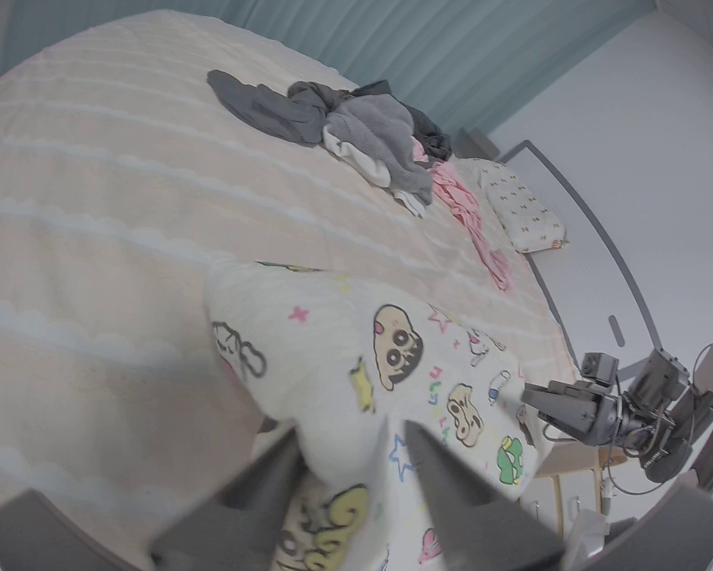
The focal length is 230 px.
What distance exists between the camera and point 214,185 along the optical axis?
0.184 metres

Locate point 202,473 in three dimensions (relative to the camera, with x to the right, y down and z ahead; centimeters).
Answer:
(-8.0, 9.5, 8.4)

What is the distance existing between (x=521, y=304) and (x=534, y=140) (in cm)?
136.9

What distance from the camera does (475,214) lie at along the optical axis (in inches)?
23.44

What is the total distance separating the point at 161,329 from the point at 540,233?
1354 mm

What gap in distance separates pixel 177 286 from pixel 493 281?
560 mm

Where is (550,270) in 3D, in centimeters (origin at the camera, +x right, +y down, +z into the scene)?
(101.9, -10.0, 102.6)

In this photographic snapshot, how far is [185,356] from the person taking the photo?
112 mm

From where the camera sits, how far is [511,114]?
4.378 feet

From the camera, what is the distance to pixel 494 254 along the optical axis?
56.4 cm

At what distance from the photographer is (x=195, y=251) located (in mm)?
148

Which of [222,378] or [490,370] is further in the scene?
[490,370]

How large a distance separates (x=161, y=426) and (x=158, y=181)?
0.604 ft

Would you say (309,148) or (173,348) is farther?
(309,148)

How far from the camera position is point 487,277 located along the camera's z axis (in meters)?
0.481

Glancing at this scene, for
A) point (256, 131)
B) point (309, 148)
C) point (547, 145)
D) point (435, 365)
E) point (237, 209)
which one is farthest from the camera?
point (547, 145)

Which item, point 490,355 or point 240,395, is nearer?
point 240,395

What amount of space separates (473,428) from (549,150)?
1.751m

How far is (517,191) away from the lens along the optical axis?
1.118 metres

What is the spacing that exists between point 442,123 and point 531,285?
4.394ft

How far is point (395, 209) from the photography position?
0.362 meters

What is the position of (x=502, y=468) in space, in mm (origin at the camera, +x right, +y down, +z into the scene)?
(121, 148, 139)

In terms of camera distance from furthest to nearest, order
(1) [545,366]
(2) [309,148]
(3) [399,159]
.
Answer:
1. (1) [545,366]
2. (3) [399,159]
3. (2) [309,148]
